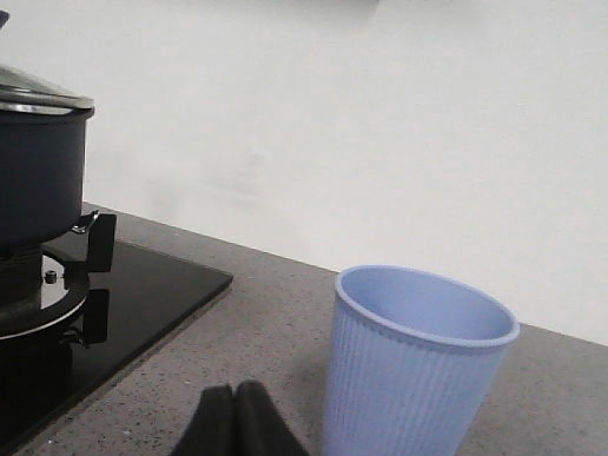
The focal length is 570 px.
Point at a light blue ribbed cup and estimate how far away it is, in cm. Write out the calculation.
Location: (422, 341)
Edges: (333, 354), (468, 426)
Size in pixels = √((468 − 333)² + (426 − 354)²) = 153 px
Physical size ≈ 6.8 cm
Distance = focal length × physical size / size in pixels = 570 × 6.8 / 153 = 25.3 cm
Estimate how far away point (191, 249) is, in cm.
60.4
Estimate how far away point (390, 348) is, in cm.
24.3
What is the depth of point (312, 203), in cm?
59.5
